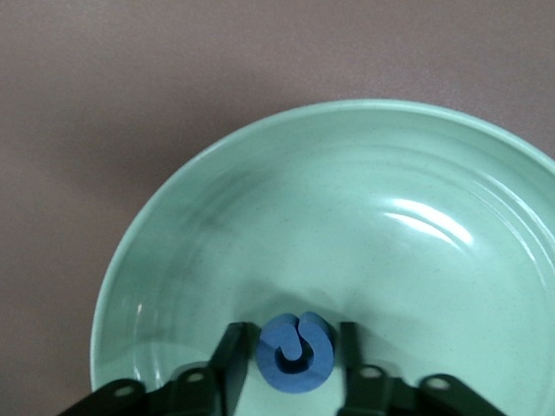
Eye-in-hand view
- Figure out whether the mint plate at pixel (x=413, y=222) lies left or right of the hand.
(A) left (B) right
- B
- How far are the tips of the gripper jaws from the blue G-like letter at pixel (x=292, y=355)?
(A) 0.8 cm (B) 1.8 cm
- B
